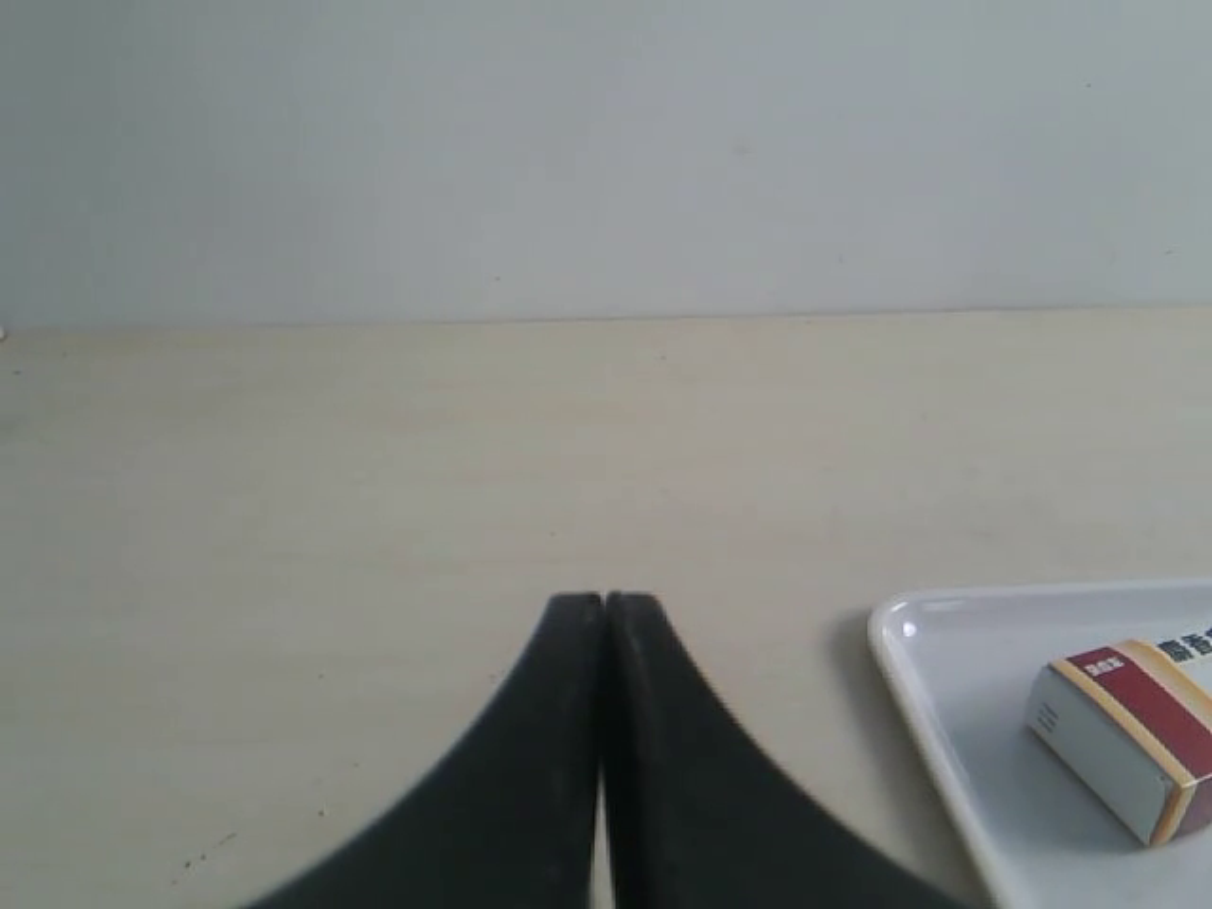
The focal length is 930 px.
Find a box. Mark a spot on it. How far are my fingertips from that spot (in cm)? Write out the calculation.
Where the fingertips would meet: pixel (615, 661), depth ≈ 12.0 cm
Box: pixel (1122, 711), depth ≈ 31.6 cm
Forward = object depth - fingertip depth = 31.6 - 12.0 = 19.6 cm
Right of the fingertips ≈ 17.3 cm
Down from the fingertips ≈ 6.8 cm
Distance = sqrt(forward^2 + right^2 + down^2) = sqrt(19.6^2 + 17.3^2 + 6.8^2) = 27.0 cm
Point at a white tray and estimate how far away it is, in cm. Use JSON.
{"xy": [961, 654], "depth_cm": 39.0}
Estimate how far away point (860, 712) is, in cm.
36.2
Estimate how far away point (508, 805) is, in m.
0.071
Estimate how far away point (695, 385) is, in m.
0.601
